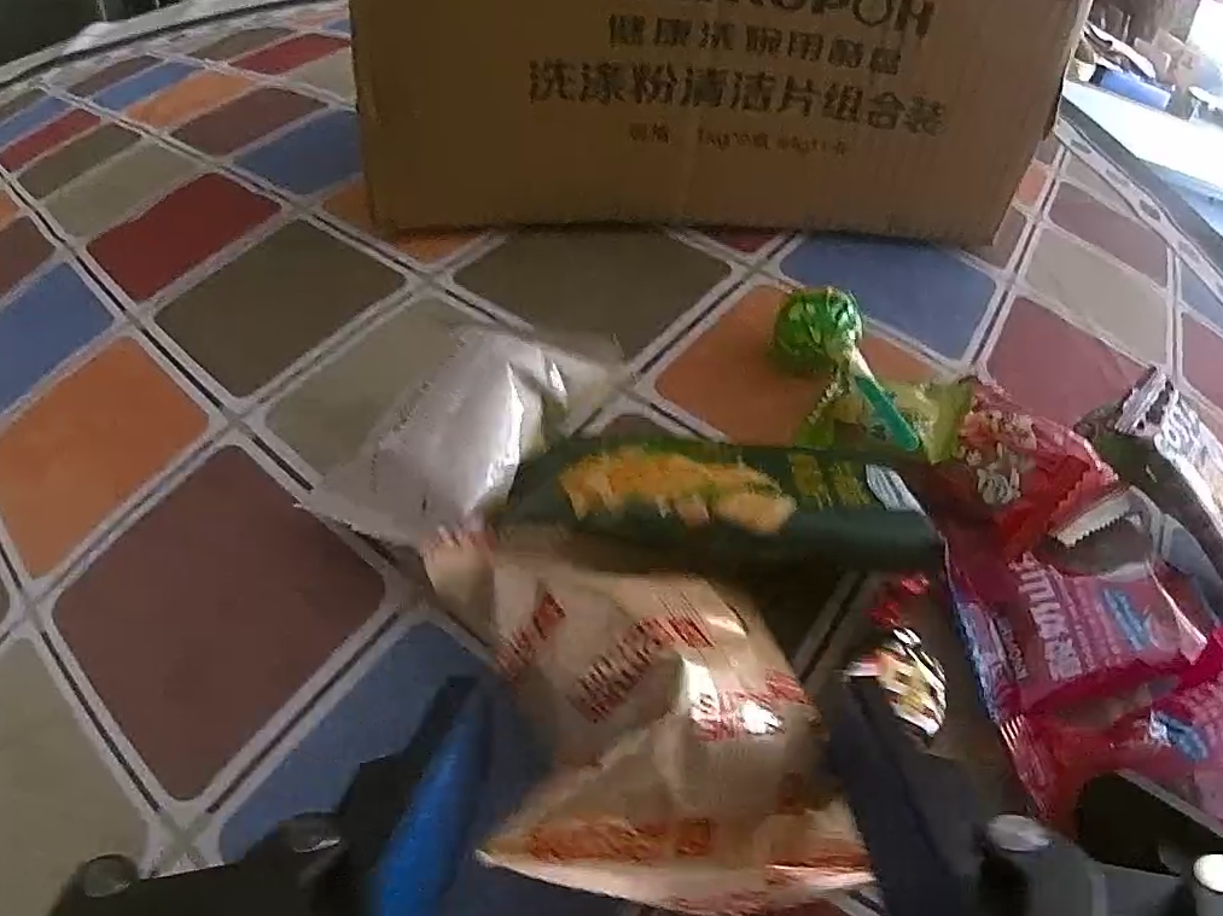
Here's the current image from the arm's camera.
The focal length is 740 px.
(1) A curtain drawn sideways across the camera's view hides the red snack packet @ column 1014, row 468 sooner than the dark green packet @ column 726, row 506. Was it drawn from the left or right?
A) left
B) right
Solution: B
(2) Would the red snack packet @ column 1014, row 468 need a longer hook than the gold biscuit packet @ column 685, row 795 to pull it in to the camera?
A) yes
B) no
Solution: A
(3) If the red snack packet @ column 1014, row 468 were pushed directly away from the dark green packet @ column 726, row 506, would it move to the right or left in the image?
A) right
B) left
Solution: A
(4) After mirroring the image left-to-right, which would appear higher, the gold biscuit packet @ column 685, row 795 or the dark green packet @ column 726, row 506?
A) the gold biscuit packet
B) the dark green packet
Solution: B
